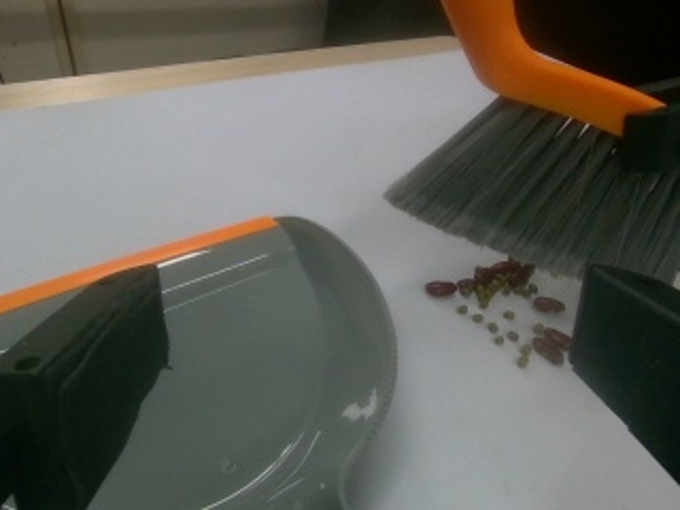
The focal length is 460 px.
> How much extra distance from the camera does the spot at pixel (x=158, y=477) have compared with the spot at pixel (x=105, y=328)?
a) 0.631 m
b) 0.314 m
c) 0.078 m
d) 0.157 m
c
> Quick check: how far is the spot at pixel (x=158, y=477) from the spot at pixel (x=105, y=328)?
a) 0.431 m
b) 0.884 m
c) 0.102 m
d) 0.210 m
c
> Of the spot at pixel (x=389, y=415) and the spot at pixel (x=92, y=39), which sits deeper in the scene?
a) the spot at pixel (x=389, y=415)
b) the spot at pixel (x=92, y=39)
b
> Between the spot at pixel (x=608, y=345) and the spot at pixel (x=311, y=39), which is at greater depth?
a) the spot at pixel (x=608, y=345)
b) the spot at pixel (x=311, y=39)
b
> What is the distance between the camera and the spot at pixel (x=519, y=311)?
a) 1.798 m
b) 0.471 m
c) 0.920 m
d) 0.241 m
d
